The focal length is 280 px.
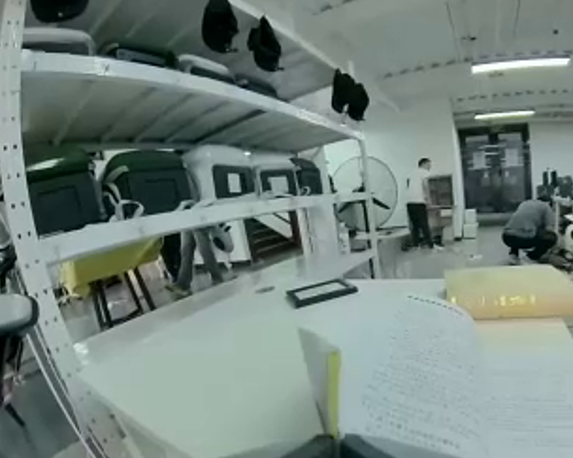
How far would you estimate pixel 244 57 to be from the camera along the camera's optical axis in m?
1.426

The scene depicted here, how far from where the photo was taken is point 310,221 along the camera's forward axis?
235.3 cm

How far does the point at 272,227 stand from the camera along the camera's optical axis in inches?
206.18

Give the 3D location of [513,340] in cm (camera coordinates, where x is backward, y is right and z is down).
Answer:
(-27.5, 29.2, 13.3)

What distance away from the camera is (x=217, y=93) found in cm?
95.9

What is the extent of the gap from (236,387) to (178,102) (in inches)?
40.08

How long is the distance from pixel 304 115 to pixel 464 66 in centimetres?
362.1

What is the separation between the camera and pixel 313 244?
7.755 ft

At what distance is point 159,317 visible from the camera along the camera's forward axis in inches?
44.83

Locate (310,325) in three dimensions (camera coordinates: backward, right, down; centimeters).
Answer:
(-49.3, 4.0, 17.3)

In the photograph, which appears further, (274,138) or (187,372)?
(274,138)

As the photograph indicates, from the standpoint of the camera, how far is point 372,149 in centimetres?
497.5

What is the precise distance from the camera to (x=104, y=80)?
2.235 ft

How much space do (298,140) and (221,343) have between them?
1.554 metres

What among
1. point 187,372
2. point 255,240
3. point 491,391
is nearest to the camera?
point 491,391

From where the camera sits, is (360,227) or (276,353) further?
(360,227)

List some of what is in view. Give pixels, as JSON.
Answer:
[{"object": "printed spread", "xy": [483, 391]}]

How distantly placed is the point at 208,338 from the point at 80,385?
0.326 meters
